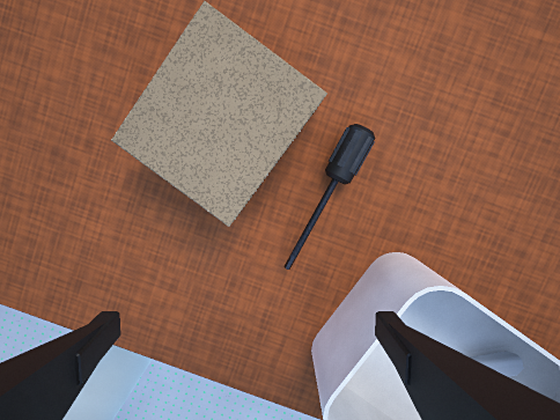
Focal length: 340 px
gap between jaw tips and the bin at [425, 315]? Around 20.6 cm.
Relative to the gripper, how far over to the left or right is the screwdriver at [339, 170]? Right 6.3 cm.
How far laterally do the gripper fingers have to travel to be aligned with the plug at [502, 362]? Right 19.5 cm.
